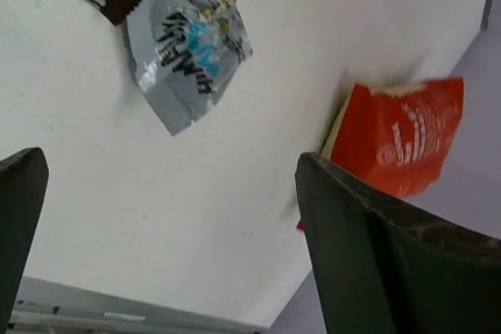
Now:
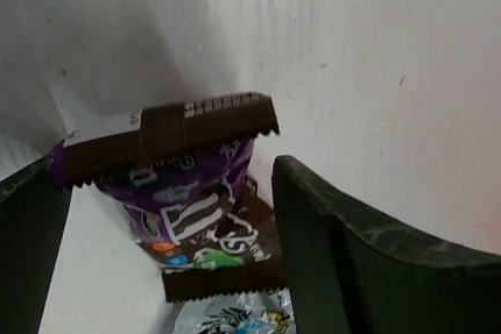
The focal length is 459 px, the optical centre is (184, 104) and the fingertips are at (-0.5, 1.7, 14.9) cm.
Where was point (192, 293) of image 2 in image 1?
[130, 6]
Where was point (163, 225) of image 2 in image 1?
out of view
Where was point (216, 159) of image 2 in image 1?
out of view
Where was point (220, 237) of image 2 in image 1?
out of view
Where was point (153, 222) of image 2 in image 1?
out of view
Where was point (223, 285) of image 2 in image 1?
out of view
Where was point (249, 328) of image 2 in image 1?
[196, 32]
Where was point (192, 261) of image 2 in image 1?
out of view
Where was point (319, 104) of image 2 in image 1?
out of view
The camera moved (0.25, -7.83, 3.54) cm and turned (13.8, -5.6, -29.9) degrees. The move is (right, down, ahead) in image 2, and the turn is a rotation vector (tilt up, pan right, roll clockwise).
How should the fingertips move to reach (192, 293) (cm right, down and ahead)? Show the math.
Same point in image 1: (130, 6)
Lens distortion: small
With the camera's turn undone = (130, 6) rotated by (-13.8, 5.6, 29.9) degrees = (201, 111)
Parallax in y = 111 - 293 = -182 px
Pixels from centre = 111 - 104 = 7 px
Depth = (focal length × move down - pixels from centre × move ahead) / parallax = (459 × (-7.83) - 7 × 3.54) / (-182) = (-3593.97 - 24.78) / (-182) = -3618.75 / (-182) = 19.9 cm
Right of the camera = (x - centre x) × depth / focal length = (192 - 184) × 19.9 / 459 = 0.3 cm
Down from the camera = (y - centre y) × depth / focal length = (293 - 104) × 19.9 / 459 = 8.2 cm
Offset = (right, down, depth) - fingertips = (0.3, 8.2, 19.9) - (-0.5, 1.7, 14.9) = (0.8, 6.5, 5.0) cm
If I closed now, would that point be between the fingertips? no
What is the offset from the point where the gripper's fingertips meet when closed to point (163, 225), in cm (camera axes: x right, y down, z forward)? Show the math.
Same point in image 1: out of view, so can't triangulate
Depth ≈ 13.2 cm
Right of the camera = (x - centre x) × depth / focal length = (163 - 184) × 13.2 / 459 = -0.6 cm
Down from the camera = (y - centre y) × depth / focal length = (225 - 104) × 13.2 / 459 = 3.5 cm
Offset = (right, down, depth) - fingertips = (-0.6, 3.5, 13.2) - (-0.5, 1.7, 14.9) = (-0.1, 1.8, -1.7) cm
If I closed now, would that point be between the fingertips? maybe
